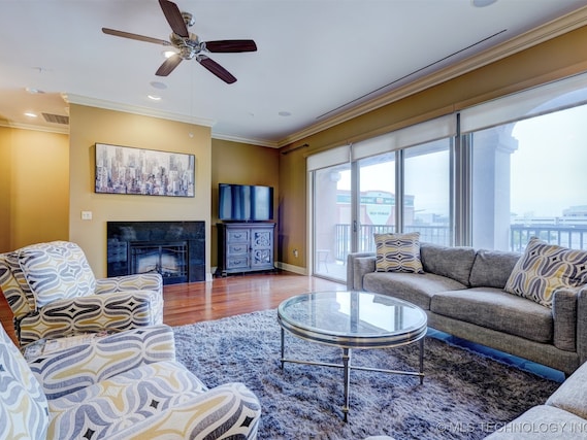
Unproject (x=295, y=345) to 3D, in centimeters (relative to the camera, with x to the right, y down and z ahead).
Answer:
(2, 102, 239)

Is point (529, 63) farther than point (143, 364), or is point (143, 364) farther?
point (529, 63)

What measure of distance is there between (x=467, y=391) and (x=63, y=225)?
620 centimetres

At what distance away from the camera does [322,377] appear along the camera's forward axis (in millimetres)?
1930

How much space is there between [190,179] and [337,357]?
11.9 ft

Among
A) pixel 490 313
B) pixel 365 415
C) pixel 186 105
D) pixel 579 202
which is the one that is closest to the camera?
pixel 365 415

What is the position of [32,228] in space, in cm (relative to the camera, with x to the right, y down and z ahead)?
(-439, 14, 502)

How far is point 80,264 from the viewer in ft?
7.02

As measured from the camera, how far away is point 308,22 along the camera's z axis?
245 cm

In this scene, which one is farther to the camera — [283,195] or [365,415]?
[283,195]

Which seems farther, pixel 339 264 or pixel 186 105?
pixel 339 264

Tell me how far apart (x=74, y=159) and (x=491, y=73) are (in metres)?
5.02

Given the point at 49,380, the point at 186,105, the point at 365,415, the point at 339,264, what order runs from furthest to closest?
the point at 339,264
the point at 186,105
the point at 365,415
the point at 49,380

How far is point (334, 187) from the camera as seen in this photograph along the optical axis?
5.35 metres

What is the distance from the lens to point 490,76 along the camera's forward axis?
2918mm

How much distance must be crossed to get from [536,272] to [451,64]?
2235 mm

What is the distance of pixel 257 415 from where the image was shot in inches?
30.6

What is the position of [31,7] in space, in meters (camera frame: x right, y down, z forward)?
(-2.01, -1.63, 2.29)

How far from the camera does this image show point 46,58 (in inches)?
118

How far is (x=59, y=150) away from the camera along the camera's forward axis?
5.18 meters

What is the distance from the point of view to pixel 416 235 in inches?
129

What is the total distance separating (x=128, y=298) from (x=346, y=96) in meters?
3.46

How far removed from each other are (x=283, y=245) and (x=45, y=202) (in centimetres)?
426
